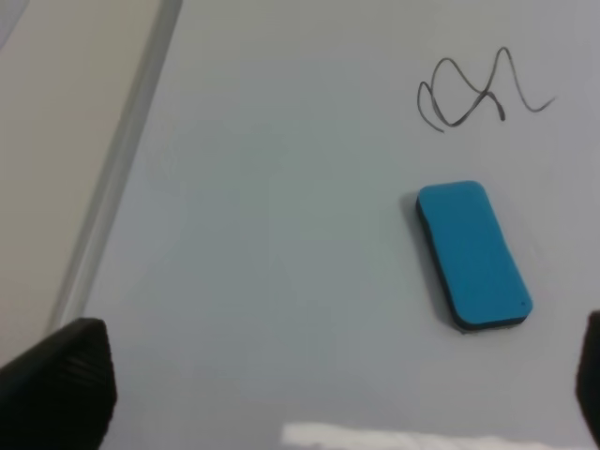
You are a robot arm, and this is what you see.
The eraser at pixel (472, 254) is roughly 5cm across.
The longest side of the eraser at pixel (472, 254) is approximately 10cm.
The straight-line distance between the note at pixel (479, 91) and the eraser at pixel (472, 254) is 15cm.
